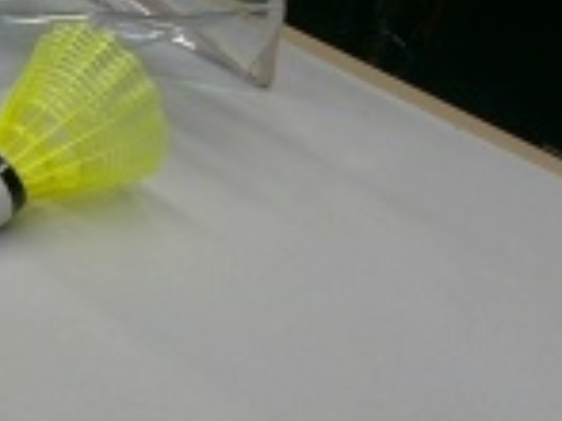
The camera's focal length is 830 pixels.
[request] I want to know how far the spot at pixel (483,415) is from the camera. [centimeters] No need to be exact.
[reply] 26 cm
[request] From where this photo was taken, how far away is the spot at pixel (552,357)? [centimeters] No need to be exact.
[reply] 30 cm
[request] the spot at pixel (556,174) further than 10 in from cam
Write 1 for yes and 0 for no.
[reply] 1
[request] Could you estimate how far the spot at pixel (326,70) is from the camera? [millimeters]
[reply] 529 mm
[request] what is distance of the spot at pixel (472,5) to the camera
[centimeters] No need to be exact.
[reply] 198 cm
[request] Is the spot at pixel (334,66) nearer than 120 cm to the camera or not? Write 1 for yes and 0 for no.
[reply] 1
